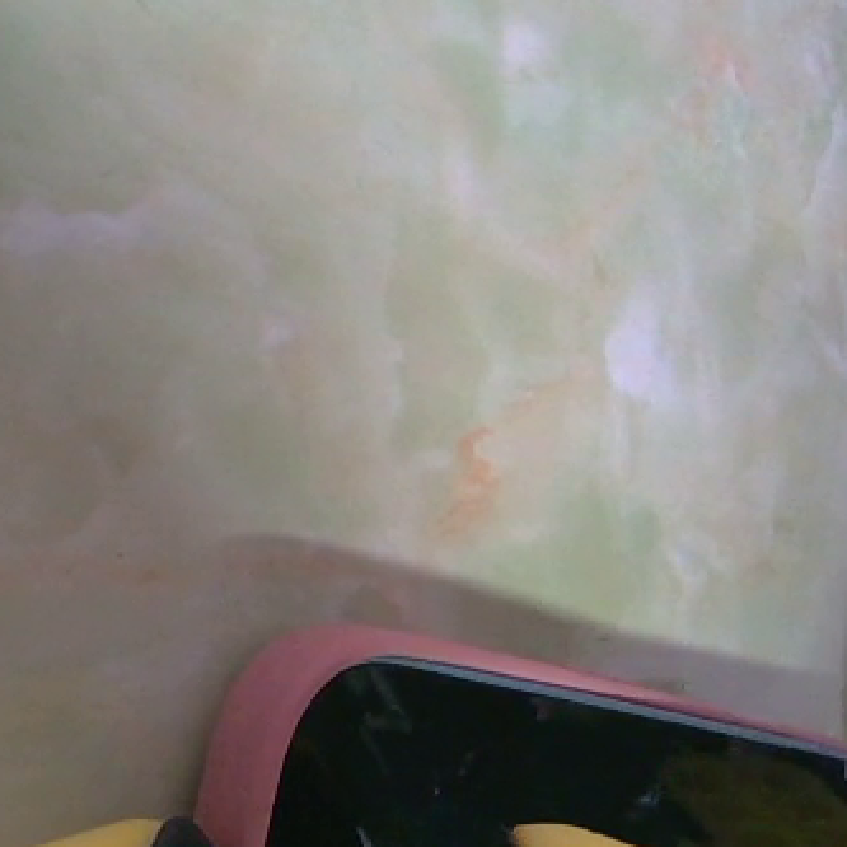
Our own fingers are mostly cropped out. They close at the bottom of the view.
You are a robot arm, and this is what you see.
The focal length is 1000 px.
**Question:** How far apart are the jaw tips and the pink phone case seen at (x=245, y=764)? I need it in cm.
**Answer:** 1.0 cm

